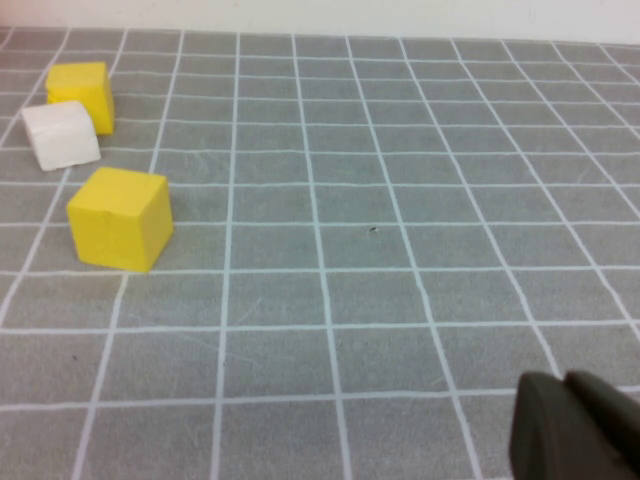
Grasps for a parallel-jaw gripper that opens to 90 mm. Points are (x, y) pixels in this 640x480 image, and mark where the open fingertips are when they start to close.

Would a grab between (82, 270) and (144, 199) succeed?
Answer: Yes

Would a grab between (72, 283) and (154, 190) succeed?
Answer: Yes

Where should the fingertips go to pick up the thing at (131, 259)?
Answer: [[57, 241], [182, 242]]

